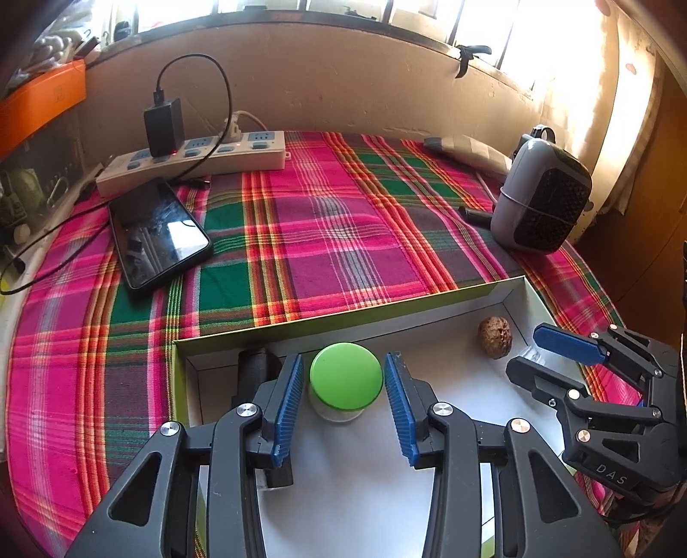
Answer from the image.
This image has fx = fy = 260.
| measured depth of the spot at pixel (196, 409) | 11.1 cm |
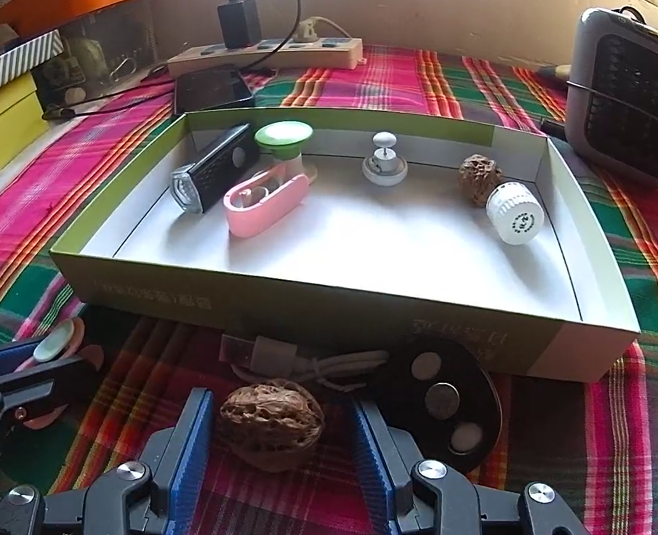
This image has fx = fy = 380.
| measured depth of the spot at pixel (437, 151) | 22.4 cm |
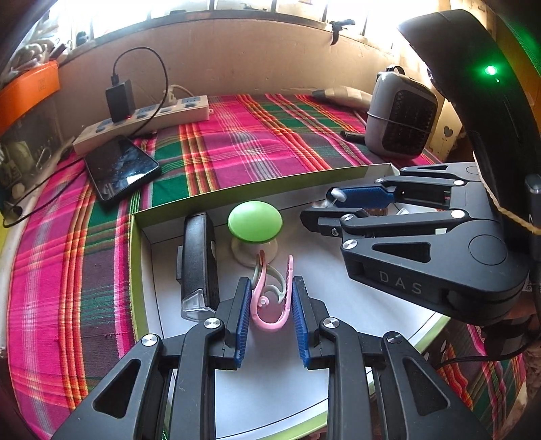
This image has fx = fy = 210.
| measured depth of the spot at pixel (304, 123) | 31.0 cm |
